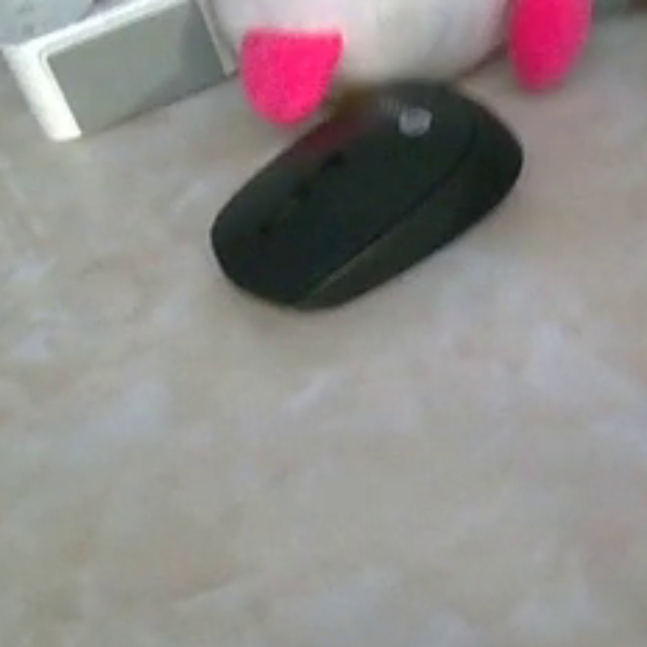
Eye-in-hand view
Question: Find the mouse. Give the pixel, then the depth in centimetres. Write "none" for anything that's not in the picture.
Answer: (366,196), 30.8 cm

